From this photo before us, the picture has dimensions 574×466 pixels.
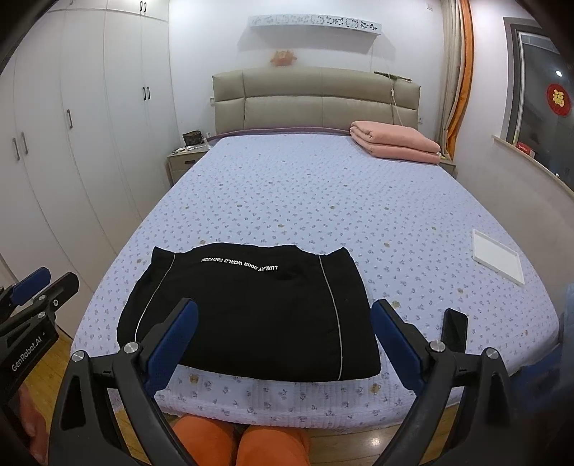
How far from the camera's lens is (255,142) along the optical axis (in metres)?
1.531

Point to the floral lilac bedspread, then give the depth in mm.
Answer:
[323,200], 841 mm

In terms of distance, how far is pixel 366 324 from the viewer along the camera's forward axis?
1.160ft

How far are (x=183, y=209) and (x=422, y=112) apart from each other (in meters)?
2.269

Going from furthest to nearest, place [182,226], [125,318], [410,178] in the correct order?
[410,178]
[182,226]
[125,318]

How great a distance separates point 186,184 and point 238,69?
1429 mm

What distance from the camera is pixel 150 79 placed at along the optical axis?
1.292m

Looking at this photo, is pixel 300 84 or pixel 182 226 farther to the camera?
pixel 300 84

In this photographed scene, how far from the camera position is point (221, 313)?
36.9 cm

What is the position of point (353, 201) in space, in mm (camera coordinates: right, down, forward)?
(263, -149, 836)

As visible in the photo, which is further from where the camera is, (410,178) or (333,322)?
(410,178)

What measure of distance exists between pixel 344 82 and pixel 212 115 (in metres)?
1.305

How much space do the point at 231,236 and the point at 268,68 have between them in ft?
5.441

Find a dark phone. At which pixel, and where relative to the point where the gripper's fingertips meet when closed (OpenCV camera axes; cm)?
(453, 329), offset (38.9, 17.4, 24.5)

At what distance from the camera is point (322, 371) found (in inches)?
12.17

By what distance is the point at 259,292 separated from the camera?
40.7 cm

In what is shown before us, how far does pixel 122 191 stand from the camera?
1324 mm

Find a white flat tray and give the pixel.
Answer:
(496, 256)

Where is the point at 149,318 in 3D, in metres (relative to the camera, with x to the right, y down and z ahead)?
(-0.269, 0.156, 0.355)

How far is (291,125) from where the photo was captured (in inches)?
66.16
